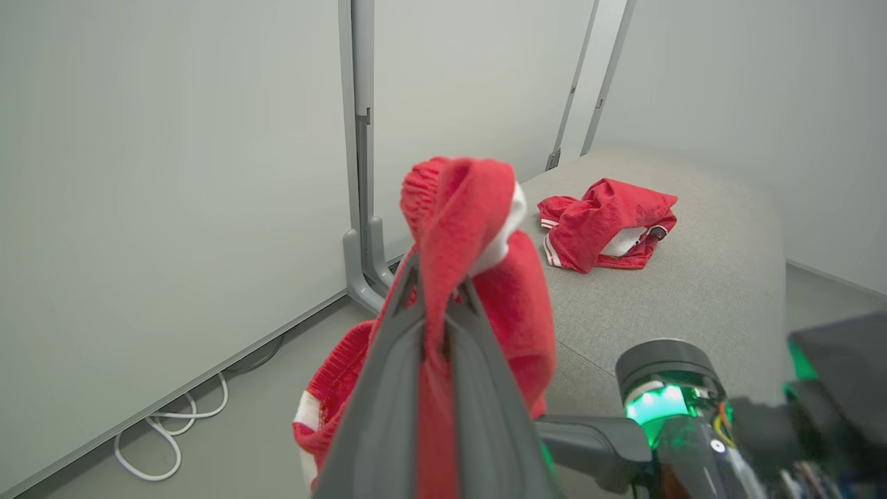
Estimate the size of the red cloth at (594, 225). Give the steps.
Real span: about 19.5 cm
Endpoints: (549, 229), (676, 219)
Apparent span = sqrt((676 - 549)^2 + (229 - 219)^2) = 127 px
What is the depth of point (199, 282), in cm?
54.7
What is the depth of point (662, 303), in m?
0.451
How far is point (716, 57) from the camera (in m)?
1.025
